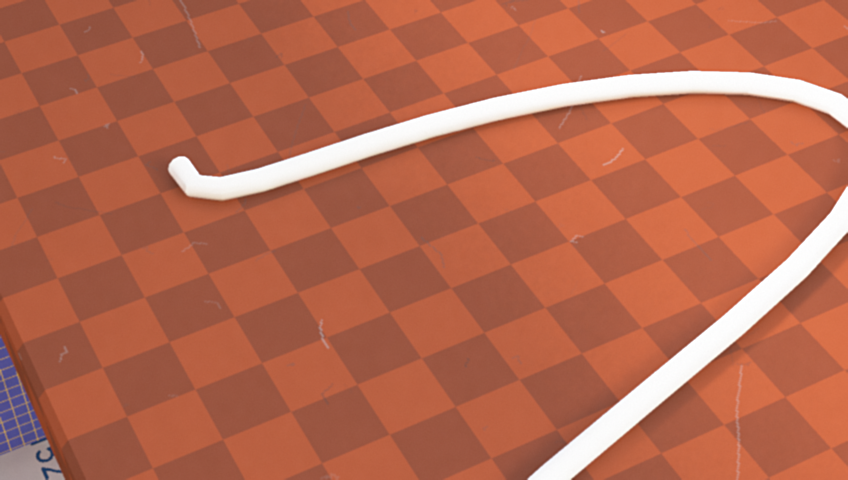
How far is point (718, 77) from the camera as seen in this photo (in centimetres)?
44.5

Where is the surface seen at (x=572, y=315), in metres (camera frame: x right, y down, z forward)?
(0.036, 0.018, 0.391)

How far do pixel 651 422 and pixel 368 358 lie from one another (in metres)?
0.068

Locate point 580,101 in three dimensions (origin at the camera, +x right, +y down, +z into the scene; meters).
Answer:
(0.043, -0.038, 0.444)

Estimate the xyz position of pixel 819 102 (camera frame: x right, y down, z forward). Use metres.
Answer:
(0.108, -0.037, 0.439)

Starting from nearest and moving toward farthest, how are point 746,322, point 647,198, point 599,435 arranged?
point 599,435
point 746,322
point 647,198

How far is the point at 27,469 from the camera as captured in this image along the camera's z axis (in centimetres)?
126.3

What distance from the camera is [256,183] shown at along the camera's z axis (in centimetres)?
42.1

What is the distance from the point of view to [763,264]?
40.1 cm

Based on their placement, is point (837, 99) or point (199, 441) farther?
point (837, 99)

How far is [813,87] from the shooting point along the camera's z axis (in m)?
0.440

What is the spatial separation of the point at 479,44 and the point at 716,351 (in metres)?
0.134

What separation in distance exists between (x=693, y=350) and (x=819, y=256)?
4.7cm

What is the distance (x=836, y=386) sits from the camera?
37.2 cm

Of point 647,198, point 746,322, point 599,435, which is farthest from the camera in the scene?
point 647,198

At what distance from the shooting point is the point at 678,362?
1.217 feet

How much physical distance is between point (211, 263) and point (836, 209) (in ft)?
0.519

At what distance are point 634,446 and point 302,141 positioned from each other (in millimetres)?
134

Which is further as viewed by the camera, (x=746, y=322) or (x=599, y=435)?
(x=746, y=322)

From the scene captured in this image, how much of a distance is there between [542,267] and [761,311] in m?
0.055

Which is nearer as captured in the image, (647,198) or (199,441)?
(199,441)

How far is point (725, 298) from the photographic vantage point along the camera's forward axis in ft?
1.290

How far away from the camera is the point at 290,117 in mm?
447
